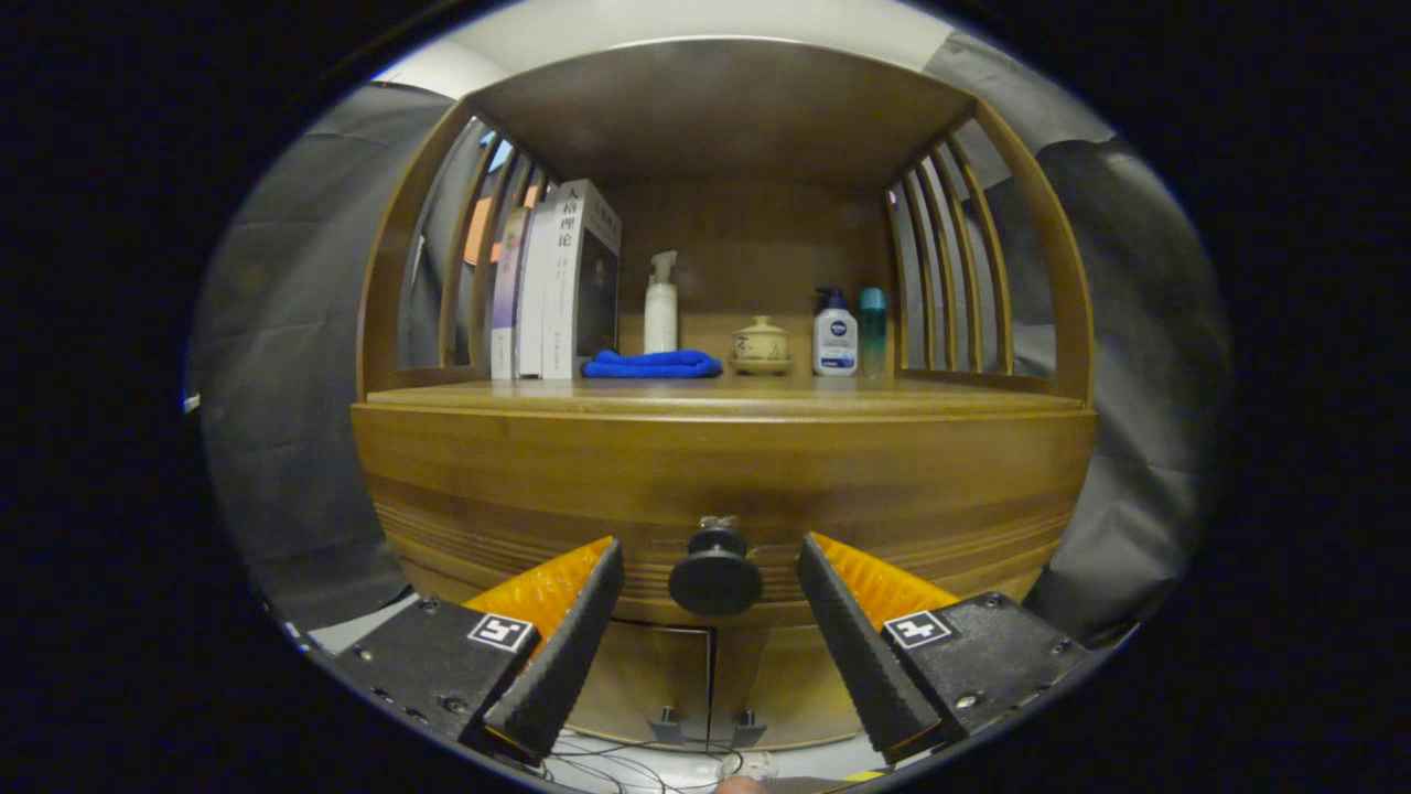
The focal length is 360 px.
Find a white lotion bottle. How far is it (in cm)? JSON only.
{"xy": [658, 312], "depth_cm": 44.8}
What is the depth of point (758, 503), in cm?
14.7
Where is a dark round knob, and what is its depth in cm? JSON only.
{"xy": [718, 586], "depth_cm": 10.5}
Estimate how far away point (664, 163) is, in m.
0.40
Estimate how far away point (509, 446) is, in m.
0.15
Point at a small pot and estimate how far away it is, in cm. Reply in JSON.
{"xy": [762, 340], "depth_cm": 41.7}
